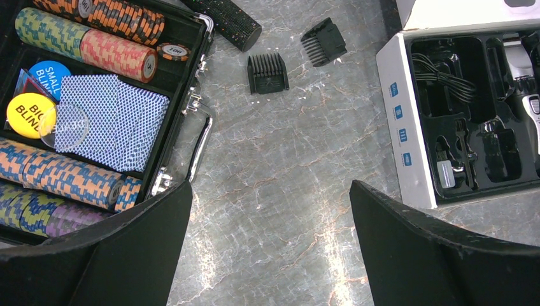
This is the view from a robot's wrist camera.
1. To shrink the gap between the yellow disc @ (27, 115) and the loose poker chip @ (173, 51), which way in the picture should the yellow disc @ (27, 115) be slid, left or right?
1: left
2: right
2
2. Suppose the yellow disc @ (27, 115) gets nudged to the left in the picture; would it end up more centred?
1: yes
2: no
2
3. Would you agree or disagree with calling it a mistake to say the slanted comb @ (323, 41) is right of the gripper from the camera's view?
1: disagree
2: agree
1
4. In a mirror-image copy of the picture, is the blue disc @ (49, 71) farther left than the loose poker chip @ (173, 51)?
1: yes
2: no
2
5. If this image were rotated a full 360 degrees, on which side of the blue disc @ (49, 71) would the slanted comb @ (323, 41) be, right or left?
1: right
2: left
1
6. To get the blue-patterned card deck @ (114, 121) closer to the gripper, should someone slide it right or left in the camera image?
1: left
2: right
2
